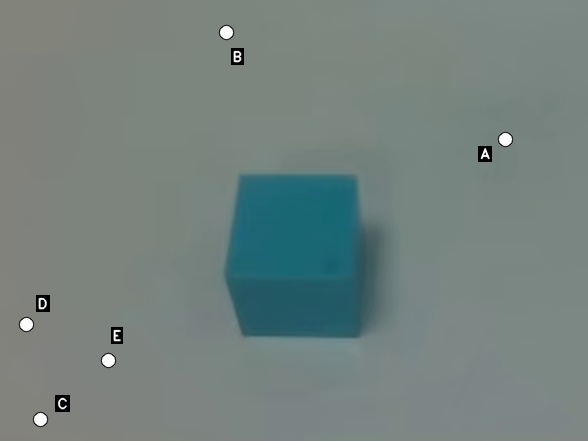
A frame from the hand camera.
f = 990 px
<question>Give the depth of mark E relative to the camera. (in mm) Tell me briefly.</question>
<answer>Mark E lies at roughly 358 millimetres from the camera.</answer>
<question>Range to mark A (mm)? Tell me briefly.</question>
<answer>The distance from the camera to mark A is 384 millimetres.</answer>
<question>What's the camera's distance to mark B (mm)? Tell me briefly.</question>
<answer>The camera is separated from mark B by 426 millimetres.</answer>
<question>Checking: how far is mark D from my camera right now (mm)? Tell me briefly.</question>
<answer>The z-distance from the camera to mark D is 368 millimetres.</answer>
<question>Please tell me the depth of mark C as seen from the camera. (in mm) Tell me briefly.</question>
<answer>The depth of mark C is 350 millimetres.</answer>
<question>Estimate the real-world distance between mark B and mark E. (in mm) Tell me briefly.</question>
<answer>Mark B and mark E sit about 150 millimetres from each other.</answer>
